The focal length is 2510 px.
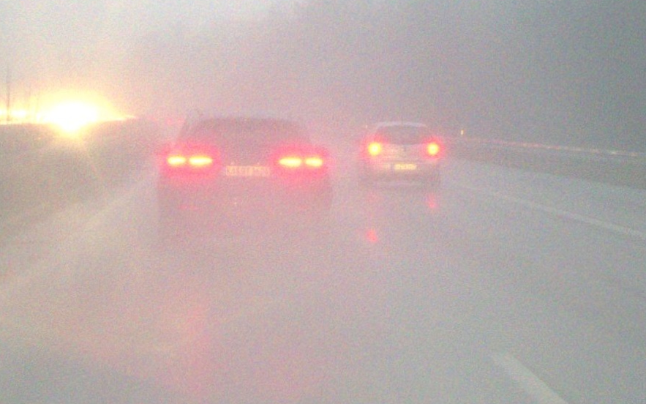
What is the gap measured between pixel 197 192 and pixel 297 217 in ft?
3.40

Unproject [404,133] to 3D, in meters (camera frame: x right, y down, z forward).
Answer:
(1.69, -1.43, 52.42)

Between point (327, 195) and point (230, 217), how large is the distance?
3.31 ft

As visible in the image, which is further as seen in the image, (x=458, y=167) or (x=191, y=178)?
(x=458, y=167)

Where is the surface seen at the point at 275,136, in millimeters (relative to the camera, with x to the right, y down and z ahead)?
(-483, -656, 25318)

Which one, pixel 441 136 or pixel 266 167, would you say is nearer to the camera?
pixel 266 167

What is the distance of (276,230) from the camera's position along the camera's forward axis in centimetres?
2523

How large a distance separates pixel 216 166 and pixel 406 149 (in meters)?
27.1

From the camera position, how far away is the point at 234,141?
2532 centimetres

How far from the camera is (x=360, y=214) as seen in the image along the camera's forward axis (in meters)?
25.6

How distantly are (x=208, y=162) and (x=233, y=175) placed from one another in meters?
0.28

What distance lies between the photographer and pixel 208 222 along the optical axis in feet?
82.7

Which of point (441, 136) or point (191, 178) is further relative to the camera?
point (441, 136)

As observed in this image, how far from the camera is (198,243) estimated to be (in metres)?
25.2

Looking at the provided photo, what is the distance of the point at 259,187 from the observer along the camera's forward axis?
2530cm

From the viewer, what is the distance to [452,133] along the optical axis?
5227cm

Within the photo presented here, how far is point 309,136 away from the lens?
2536 cm

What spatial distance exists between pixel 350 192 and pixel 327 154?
457 millimetres

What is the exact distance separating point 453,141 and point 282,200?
27113 mm

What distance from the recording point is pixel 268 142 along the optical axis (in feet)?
82.9

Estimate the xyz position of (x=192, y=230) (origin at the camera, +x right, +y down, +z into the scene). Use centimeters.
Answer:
(-132, 28, 2525)
